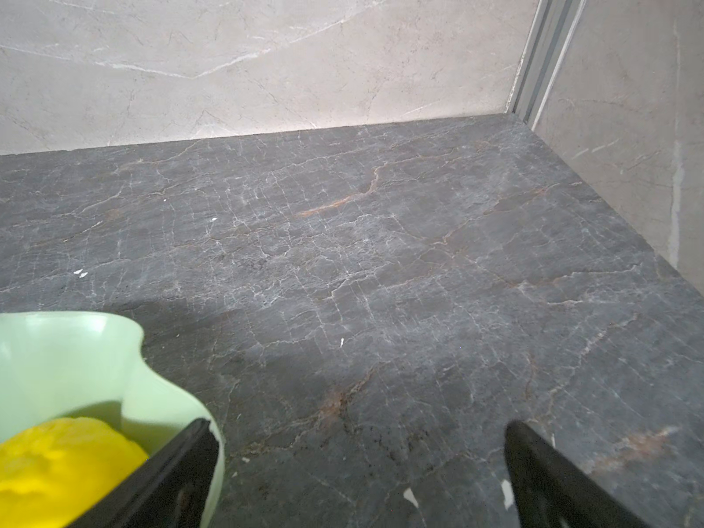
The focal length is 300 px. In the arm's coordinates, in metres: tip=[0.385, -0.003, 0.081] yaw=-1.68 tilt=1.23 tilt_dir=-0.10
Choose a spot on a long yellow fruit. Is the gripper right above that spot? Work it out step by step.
Long yellow fruit: at (46, 456)
Where the gripper would land: (362, 479)
Error right in the image ≈ -0.119 m
Error up in the image ≈ -0.001 m
Image right, in the arm's axes = (cos(yaw), sin(yaw)) = (cos(-1.68), sin(-1.68)) = (-0.109, -0.994)
Image up, in the arm's axes = (-sin(yaw), cos(yaw)) = (0.994, -0.109)
Move = error right × image right + error up × image up = -0.119 × (-0.109, -0.994) + (-0.001) × (0.994, -0.109) = (0.012, 0.118) m
Goal = tip + move = (0.385, -0.003) + (0.012, 0.118) = (0.397, 0.115) m
Distance to move = √(0.012² + 0.118²) = 0.119 m
Lined up (within 0.02 m)? 0.119 ≥ 0.02, so no
